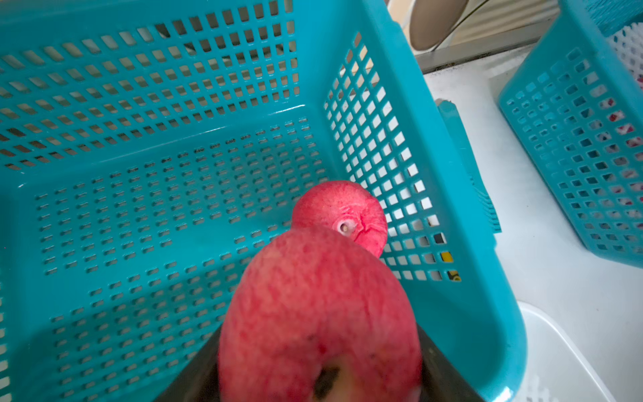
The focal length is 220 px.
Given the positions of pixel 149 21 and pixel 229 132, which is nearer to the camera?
pixel 149 21

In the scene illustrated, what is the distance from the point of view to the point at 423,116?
128 millimetres

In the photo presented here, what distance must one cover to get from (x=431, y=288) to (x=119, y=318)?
242mm

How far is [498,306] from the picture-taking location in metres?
0.11

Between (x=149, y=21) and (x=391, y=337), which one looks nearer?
(x=391, y=337)

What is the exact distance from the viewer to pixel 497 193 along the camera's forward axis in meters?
0.24

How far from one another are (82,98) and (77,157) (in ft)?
0.20

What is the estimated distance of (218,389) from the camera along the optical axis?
73mm

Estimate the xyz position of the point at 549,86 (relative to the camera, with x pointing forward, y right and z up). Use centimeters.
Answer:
(19.8, 20.3, 9.4)

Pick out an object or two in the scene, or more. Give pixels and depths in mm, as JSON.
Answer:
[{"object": "bare red apple", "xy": [319, 313], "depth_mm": 65}]

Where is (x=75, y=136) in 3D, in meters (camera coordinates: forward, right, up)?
(0.178, -0.195, 0.047)

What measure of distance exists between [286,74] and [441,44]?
210mm

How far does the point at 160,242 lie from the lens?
196 mm

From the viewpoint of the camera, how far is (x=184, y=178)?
0.21 metres

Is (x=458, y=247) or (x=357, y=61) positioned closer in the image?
(x=458, y=247)

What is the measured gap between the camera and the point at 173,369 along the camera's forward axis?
17.9cm

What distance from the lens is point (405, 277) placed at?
0.17 meters

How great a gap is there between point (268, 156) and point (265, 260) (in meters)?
0.16
